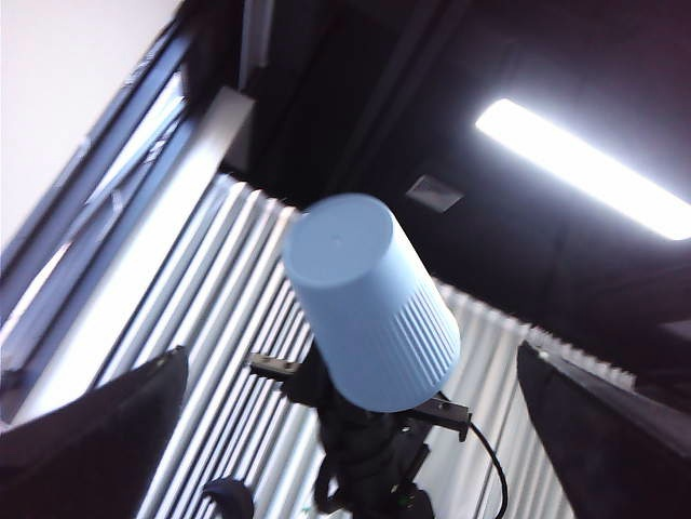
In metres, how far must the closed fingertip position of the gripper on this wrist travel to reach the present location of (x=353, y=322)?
0.113

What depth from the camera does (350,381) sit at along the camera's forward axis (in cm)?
26.6

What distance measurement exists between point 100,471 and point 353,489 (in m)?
0.321

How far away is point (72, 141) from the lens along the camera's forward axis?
1.449 metres

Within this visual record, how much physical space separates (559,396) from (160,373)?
0.297 ft

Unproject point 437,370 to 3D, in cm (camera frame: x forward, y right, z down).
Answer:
(25.8, 4.4, 5.8)

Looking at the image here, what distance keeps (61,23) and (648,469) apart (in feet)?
4.635

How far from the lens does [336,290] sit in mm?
239

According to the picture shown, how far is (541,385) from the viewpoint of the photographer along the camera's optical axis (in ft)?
0.387

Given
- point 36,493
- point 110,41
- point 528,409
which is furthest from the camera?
point 110,41

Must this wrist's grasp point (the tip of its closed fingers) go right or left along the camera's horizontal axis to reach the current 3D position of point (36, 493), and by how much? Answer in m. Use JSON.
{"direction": "left", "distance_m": 0.050}

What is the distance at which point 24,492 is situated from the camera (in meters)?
0.074

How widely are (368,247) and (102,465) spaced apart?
0.166 m

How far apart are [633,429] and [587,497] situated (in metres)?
0.024

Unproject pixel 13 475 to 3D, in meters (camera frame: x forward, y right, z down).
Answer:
(0.072, -0.050, 0.032)

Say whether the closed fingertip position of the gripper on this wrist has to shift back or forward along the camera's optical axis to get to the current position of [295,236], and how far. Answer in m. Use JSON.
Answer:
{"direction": "forward", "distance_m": 0.134}

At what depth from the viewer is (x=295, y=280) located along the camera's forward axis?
249mm

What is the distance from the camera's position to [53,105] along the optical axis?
127.9 centimetres

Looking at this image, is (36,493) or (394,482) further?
(394,482)

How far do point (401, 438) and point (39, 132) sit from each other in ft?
4.323

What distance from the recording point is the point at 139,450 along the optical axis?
106 mm

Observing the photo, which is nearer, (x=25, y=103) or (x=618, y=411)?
(x=618, y=411)

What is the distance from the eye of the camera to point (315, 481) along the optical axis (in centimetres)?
40.3

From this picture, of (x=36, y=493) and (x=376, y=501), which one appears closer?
(x=36, y=493)

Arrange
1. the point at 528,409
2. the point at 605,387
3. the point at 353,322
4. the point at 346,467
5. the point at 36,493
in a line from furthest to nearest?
the point at 346,467 → the point at 353,322 → the point at 528,409 → the point at 605,387 → the point at 36,493

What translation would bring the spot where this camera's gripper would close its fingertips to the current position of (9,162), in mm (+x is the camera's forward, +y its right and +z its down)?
(1093, -858, -270)

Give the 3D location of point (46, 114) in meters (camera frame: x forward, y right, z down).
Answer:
(1.272, -0.792, -0.378)
